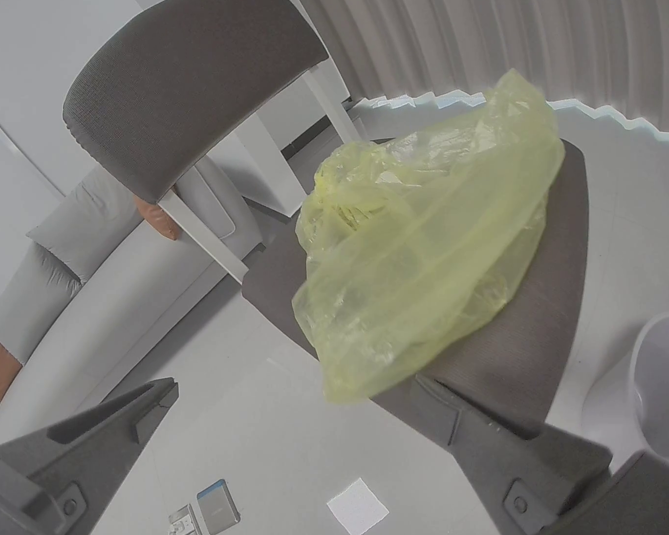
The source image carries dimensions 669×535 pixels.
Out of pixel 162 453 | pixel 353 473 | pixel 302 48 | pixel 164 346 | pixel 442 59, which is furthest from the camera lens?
pixel 442 59

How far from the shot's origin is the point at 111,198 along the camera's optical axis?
85.9cm

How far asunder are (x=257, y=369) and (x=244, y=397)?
0.329ft

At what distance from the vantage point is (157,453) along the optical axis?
65.2 cm

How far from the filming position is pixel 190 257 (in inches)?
30.97

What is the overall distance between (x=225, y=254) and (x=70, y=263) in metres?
1.25

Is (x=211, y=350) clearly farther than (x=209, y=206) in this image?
Yes

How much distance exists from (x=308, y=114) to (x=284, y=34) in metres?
1.57

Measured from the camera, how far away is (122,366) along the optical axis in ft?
2.48

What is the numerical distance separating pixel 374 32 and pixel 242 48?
156.3cm

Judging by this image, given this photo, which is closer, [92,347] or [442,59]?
[92,347]

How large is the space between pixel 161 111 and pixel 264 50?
6.86 inches

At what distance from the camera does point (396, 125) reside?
1396 mm

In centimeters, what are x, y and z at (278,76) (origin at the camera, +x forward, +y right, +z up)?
(30.2, -7.0, 27.6)

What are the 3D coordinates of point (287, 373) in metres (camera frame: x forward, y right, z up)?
(0.720, -0.134, -0.318)

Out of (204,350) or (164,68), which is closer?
(164,68)

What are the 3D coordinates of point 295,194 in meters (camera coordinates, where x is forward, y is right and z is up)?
(1.056, -0.163, 0.314)

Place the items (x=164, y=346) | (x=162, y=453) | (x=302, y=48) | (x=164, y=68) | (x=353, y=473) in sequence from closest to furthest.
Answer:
(x=164, y=68) → (x=302, y=48) → (x=353, y=473) → (x=162, y=453) → (x=164, y=346)

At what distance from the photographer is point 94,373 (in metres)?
0.67

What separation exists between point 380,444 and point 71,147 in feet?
6.01

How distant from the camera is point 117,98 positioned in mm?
180

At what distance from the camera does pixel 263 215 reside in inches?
52.88

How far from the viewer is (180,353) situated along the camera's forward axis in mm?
930
